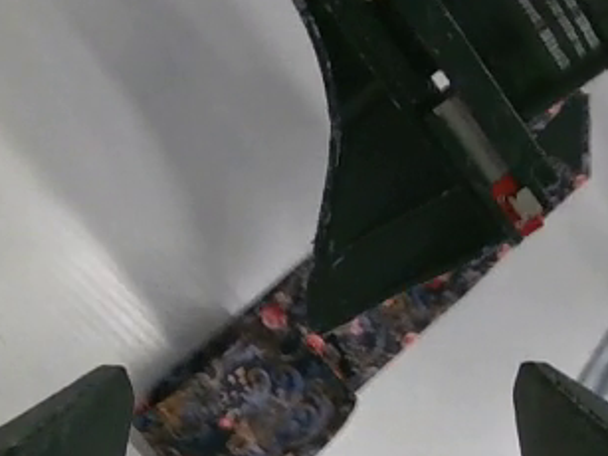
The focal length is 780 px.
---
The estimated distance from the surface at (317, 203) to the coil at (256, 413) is 4.5 in.
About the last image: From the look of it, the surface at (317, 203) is 14.8 in from the camera.
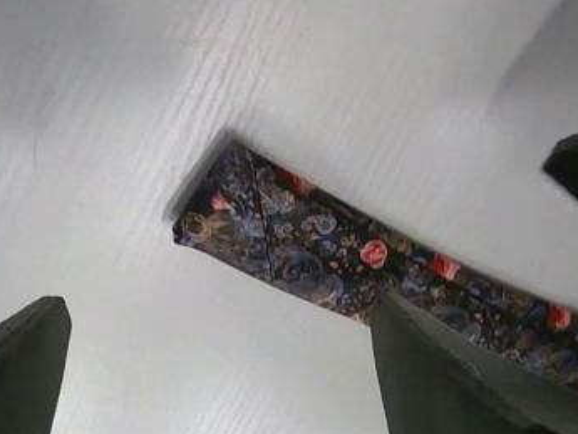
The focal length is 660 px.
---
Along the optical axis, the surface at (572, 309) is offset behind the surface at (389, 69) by 4.6 in.
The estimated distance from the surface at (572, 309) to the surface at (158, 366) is 8.2 in.
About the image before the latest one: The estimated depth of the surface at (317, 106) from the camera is 15.2 in.
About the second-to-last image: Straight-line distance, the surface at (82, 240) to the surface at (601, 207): 12.9 in.
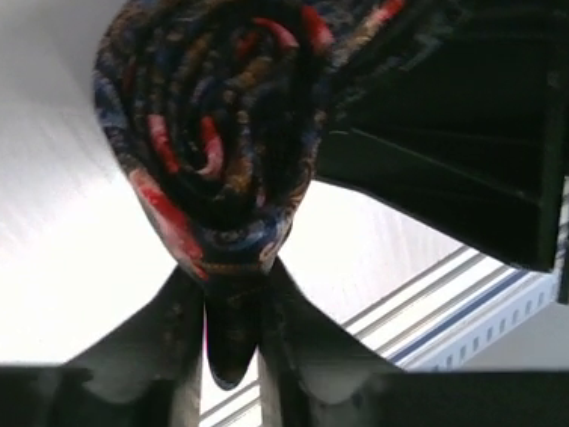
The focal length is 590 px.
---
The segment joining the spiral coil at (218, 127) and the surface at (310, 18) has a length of 1.4 in.
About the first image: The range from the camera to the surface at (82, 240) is 12.4 in.
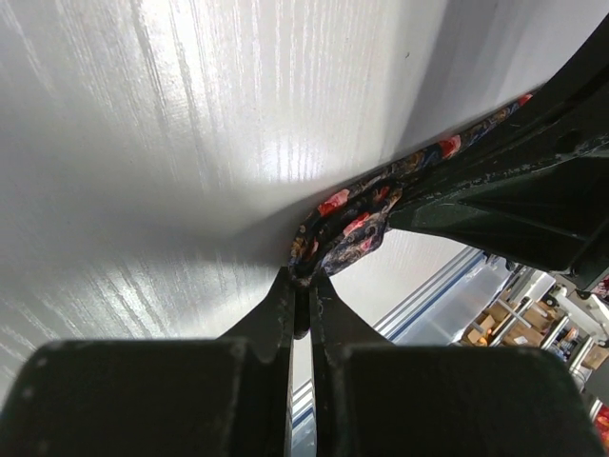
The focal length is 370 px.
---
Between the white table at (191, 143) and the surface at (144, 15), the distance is 1.1 in.
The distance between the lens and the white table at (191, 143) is 3.5 in.
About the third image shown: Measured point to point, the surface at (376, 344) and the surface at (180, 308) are 10.2 in apart.
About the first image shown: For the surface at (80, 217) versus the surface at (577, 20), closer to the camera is the surface at (577, 20).
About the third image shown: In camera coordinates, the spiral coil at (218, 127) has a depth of 5.1 in.
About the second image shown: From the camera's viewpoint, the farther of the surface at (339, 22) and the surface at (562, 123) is the surface at (562, 123).
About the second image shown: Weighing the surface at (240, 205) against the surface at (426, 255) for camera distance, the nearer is the surface at (240, 205).
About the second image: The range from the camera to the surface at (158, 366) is 9.5 in.
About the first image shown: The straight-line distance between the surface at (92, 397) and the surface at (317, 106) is 10.9 in.
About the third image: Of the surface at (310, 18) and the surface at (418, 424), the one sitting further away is the surface at (310, 18).
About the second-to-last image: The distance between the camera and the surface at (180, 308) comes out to 4.1 in.
